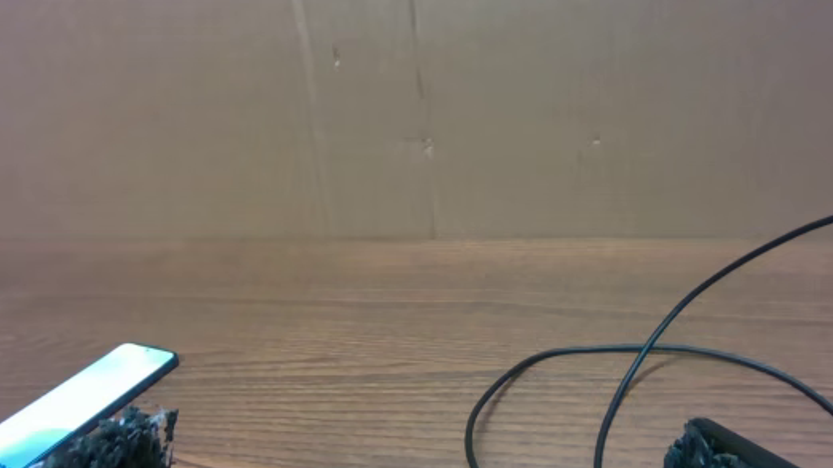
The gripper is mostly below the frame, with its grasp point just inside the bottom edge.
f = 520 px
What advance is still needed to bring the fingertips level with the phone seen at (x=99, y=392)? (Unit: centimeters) Something like 26.6 cm.
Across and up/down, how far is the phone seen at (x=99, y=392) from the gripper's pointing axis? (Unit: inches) The gripper should go 10.8 in to the left and 8.2 in down.
